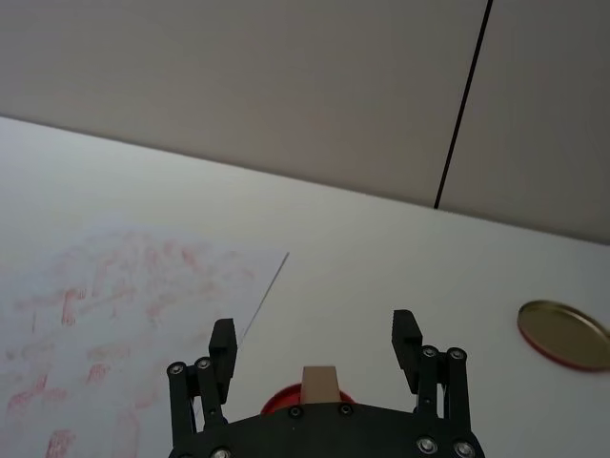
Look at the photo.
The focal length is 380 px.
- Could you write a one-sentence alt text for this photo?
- A black gripper reaches over a white table with a red-smudged sheet of paper and a round gold lid with a red rim.
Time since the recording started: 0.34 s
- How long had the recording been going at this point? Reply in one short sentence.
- The recording had been going for 0.34 s.
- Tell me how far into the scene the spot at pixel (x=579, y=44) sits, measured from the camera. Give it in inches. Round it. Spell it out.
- thirteen inches
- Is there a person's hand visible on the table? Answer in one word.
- No
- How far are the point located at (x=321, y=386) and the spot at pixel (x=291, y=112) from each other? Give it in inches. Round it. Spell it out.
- fifteen inches
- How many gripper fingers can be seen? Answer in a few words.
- Two fingers
